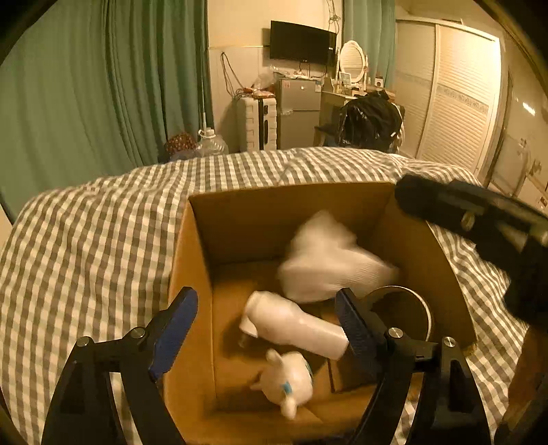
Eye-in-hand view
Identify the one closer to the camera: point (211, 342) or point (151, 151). point (211, 342)
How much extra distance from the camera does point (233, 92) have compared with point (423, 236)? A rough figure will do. About 1.5 m further away.
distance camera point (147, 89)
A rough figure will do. 1.4 m or so.
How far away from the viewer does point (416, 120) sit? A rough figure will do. Roughly 1.8 m.
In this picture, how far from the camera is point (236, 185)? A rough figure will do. The depth is 0.3 m.
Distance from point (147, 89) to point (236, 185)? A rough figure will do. roughly 2.0 m
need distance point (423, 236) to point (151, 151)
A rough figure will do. That's roughly 2.3 m.
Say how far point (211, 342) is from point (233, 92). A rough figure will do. Approximately 2.1 m.
